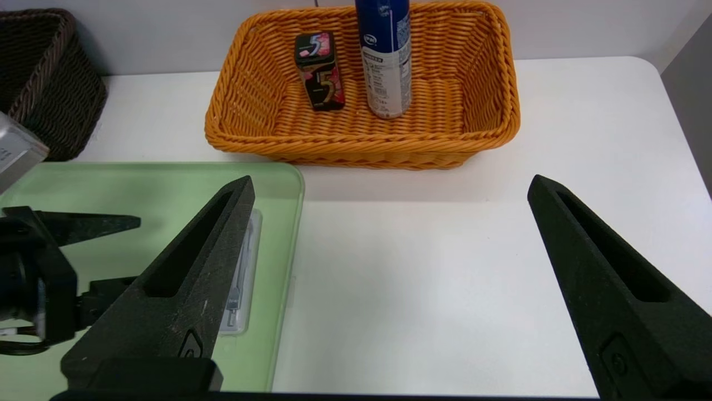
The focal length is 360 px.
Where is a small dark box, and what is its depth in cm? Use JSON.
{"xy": [319, 71], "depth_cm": 38.2}
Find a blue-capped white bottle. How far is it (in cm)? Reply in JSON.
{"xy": [384, 66], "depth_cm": 34.7}
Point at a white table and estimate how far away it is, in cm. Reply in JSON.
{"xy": [445, 267], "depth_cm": 34.3}
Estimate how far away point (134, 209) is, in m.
0.42
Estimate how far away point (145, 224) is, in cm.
40.5
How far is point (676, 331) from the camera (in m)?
0.07
